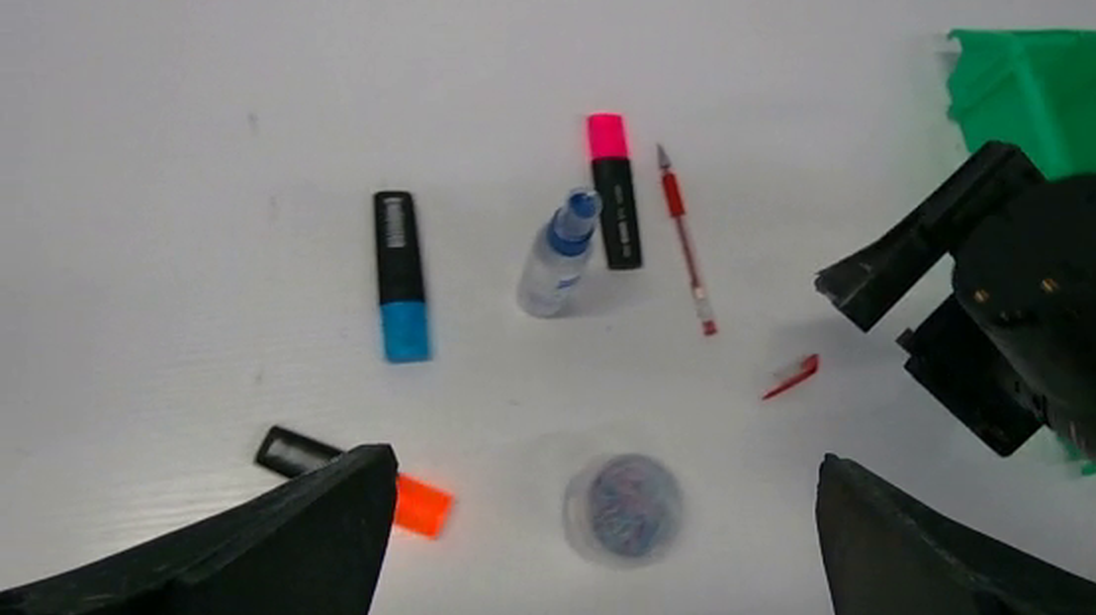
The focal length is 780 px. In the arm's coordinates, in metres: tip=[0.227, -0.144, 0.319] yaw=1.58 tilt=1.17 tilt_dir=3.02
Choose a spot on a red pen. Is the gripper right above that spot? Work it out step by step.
Red pen: pixel (665, 165)
Where the gripper would land: (462, 548)
Error right in the image ≈ 0.118 m
Error up in the image ≈ 0.258 m
Image right, in the arm's axes = (cos(yaw), sin(yaw)) = (cos(1.58), sin(1.58)) = (-0.009, 1.000)
Image up, in the arm's axes = (-sin(yaw), cos(yaw)) = (-1.000, -0.009)
Move = error right × image right + error up × image up = 0.118 × (-0.009, 1.000) + 0.258 × (-1.000, -0.009) = (-0.259, 0.116) m
New position = tip + move = (0.227, -0.144) + (-0.259, 0.116) = (-0.032, -0.028) m
Distance to move = √((-0.259)² + 0.116²) = 0.284 m
Lined up (within 0.02 m)? 0.284 ≥ 0.02, so no
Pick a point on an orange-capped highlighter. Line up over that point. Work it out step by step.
Orange-capped highlighter: pixel (287, 453)
Where the gripper would land: (462, 548)
Error right in the image ≈ -0.096 m
Error up in the image ≈ 0.046 m
Image right, in the arm's axes = (cos(yaw), sin(yaw)) = (cos(1.58), sin(1.58)) = (-0.009, 1.000)
Image up, in the arm's axes = (-sin(yaw), cos(yaw)) = (-1.000, -0.009)
Move = error right × image right + error up × image up = -0.096 × (-0.009, 1.000) + 0.046 × (-1.000, -0.009) = (-0.045, -0.096) m
New position = tip + move = (0.227, -0.144) + (-0.045, -0.096) = (0.182, -0.240) m
Distance to move = √((-0.045)² + (-0.096)²) = 0.106 m
Lined up already (within 0.02 m)? 0.106 ≥ 0.02, so no
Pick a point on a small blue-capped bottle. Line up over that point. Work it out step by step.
Small blue-capped bottle: pixel (560, 250)
Where the gripper would land: (462, 548)
Error right in the image ≈ 0.031 m
Error up in the image ≈ 0.143 m
Image right, in the arm's axes = (cos(yaw), sin(yaw)) = (cos(1.58), sin(1.58)) = (-0.009, 1.000)
Image up, in the arm's axes = (-sin(yaw), cos(yaw)) = (-1.000, -0.009)
Move = error right × image right + error up × image up = 0.031 × (-0.009, 1.000) + 0.143 × (-1.000, -0.009) = (-0.143, 0.030) m
New position = tip + move = (0.227, -0.144) + (-0.143, 0.030) = (0.084, -0.114) m
Distance to move = √((-0.143)² + 0.030²) = 0.146 m
Lined up already (within 0.02 m)? 0.146 ≥ 0.02, so no
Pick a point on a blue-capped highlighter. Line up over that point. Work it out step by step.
Blue-capped highlighter: pixel (402, 289)
Where the gripper would land: (462, 548)
Error right in the image ≈ -0.045 m
Error up in the image ≈ 0.144 m
Image right, in the arm's axes = (cos(yaw), sin(yaw)) = (cos(1.58), sin(1.58)) = (-0.009, 1.000)
Image up, in the arm's axes = (-sin(yaw), cos(yaw)) = (-1.000, -0.009)
Move = error right × image right + error up × image up = -0.045 × (-0.009, 1.000) + 0.144 × (-1.000, -0.009) = (-0.144, -0.046) m
New position = tip + move = (0.227, -0.144) + (-0.144, -0.046) = (0.083, -0.190) m
Distance to move = √((-0.144)² + (-0.046)²) = 0.151 m
Lined up already (within 0.02 m)? 0.151 ≥ 0.02, so no
